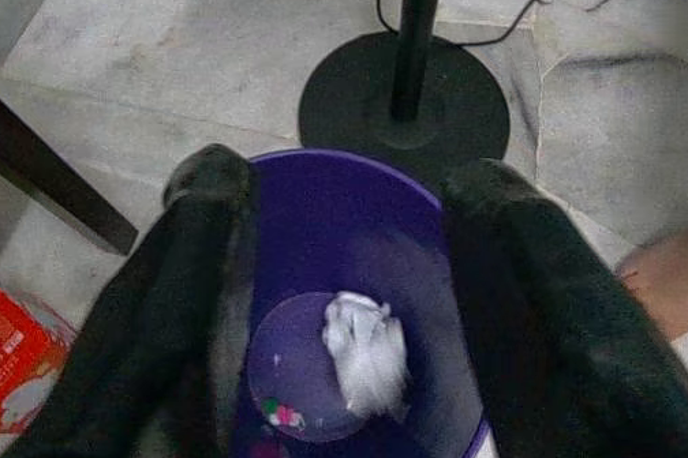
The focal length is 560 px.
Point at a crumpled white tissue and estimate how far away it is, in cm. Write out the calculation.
Position in the image: (366, 356)
Opposite edges: (354, 294), (377, 413)
Size in pixels = √((377 - 354)² + (413 - 294)²) = 121 px
Physical size ≈ 12.4 cm
Distance = focal length × physical size / size in pixels = 560 × 12.4 / 121 = 57.4 cm
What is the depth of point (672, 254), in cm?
63.5
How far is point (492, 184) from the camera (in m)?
0.088
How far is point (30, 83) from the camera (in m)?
0.854
